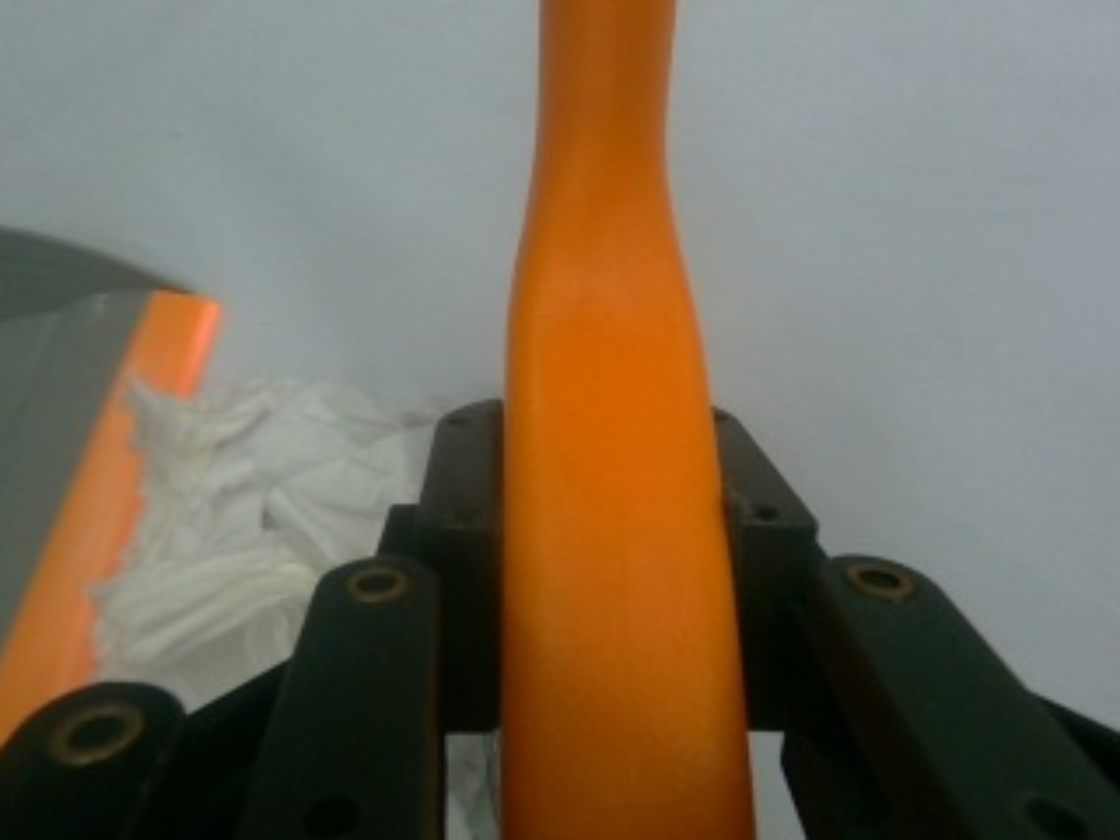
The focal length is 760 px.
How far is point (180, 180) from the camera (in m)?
0.215
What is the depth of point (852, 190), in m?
0.187
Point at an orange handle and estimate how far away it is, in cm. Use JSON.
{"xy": [624, 708], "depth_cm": 6.9}
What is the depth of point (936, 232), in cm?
17.8
